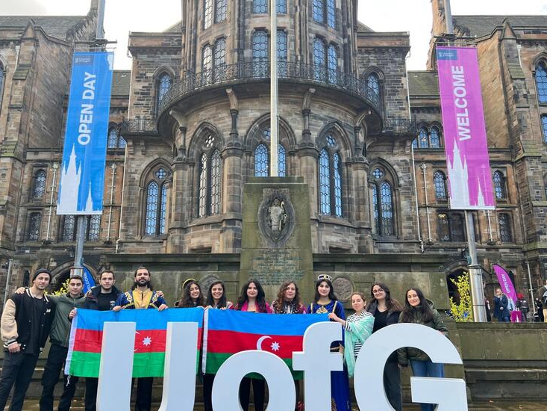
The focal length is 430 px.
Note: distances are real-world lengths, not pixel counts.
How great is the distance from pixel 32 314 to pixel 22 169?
2849 centimetres

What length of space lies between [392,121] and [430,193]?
5871mm

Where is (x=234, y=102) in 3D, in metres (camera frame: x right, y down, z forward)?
(-1.74, -4.61, 19.05)

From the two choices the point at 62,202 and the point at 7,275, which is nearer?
the point at 62,202

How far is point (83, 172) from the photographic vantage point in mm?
15607

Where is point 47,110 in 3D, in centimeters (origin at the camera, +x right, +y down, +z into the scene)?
(-1749, -735, 3271)

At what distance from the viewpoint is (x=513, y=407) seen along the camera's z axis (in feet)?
21.8

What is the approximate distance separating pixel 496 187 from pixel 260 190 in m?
26.4

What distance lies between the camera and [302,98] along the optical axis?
19325 mm

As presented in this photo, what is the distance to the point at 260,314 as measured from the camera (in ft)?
19.0

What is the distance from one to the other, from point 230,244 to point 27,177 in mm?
19972

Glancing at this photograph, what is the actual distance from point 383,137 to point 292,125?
10.3 metres

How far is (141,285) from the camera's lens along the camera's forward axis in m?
5.85

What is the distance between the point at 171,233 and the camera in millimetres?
19650

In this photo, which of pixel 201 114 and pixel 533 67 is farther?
pixel 533 67

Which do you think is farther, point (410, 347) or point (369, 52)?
point (369, 52)

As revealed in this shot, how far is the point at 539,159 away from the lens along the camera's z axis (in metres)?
29.6

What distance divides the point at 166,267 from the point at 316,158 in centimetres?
1086

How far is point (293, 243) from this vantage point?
9299mm

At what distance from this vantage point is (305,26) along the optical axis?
797 inches

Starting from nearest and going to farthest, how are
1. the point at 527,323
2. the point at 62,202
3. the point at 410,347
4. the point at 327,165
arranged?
the point at 410,347
the point at 527,323
the point at 62,202
the point at 327,165

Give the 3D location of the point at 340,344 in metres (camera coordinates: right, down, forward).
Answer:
(0.84, 1.74, 5.37)

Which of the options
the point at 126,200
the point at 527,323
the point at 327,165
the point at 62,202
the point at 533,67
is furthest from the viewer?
the point at 533,67
